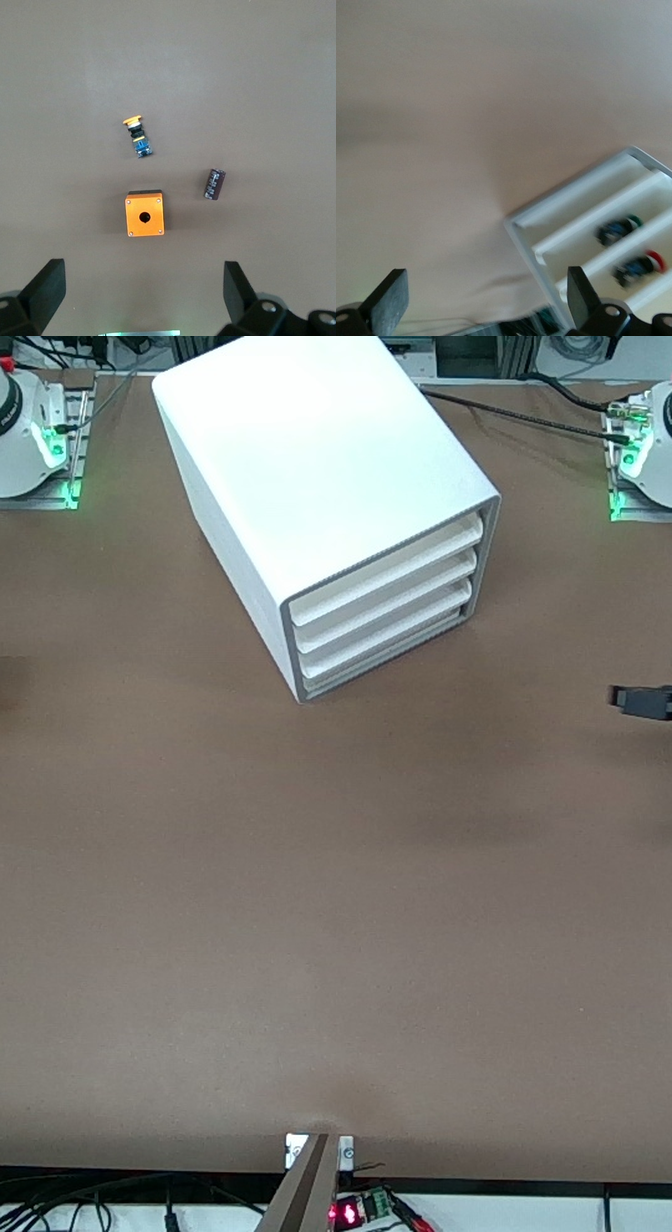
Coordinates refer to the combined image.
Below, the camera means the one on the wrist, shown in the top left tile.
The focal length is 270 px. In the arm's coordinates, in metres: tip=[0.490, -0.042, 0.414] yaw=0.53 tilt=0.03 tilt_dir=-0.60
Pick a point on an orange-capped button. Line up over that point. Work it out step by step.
Orange-capped button: pixel (138, 138)
Going straight down, the gripper lands at: (155, 169)
Offset right in the picture: about -0.031 m
Offset up in the picture: about 0.067 m
Picture right, in the arm's axes = (cos(yaw), sin(yaw)) = (cos(0.53), sin(0.53)) = (0.863, 0.506)
Picture up, in the arm's axes = (-sin(yaw), cos(yaw)) = (-0.506, 0.863)
Move = offset right * picture right + offset up * picture up = -0.031 * (0.863, 0.506) + 0.067 * (-0.506, 0.863) = (-0.061, 0.042) m
Target = tip + move = (0.490, -0.042) + (-0.061, 0.042) = (0.429, 0.000) m
Length of the move = sqrt((-0.061)^2 + 0.042^2) = 0.074 m
Lined up to begin with (within 0.02 m)? 0.074 >= 0.02, so no
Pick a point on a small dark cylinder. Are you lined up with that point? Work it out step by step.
Small dark cylinder: pixel (214, 184)
Going straight down, the gripper lands at: (155, 169)
Offset right in the picture: about 0.121 m
Offset up in the picture: about -0.029 m
Picture right, in the arm's axes = (cos(yaw), sin(yaw)) = (cos(0.53), sin(0.53)) = (0.863, 0.506)
Picture up, in the arm's axes = (-sin(yaw), cos(yaw)) = (-0.506, 0.863)
Move = offset right * picture right + offset up * picture up = 0.121 * (0.863, 0.506) + (-0.029) * (-0.506, 0.863) = (0.119, 0.036) m
Target = tip + move = (0.490, -0.042) + (0.119, 0.036) = (0.609, -0.006) m
Length of the move = sqrt(0.119^2 + 0.036^2) = 0.124 m
Lined up (within 0.02 m)? 0.124 >= 0.02, so no
